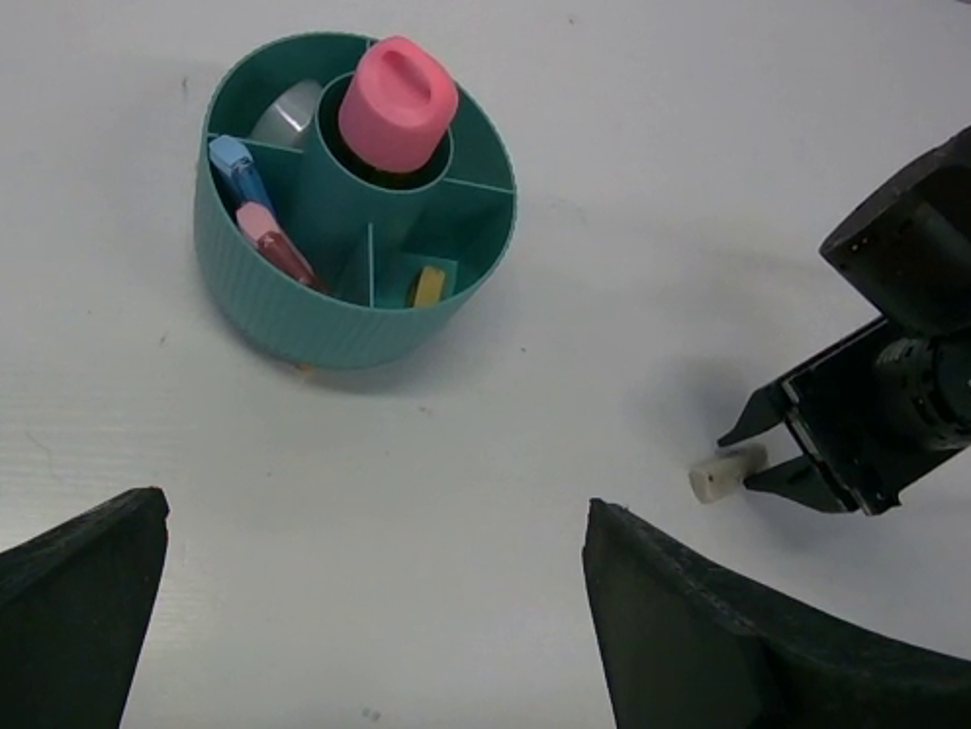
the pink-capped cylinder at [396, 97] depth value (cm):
29
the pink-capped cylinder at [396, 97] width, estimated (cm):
4
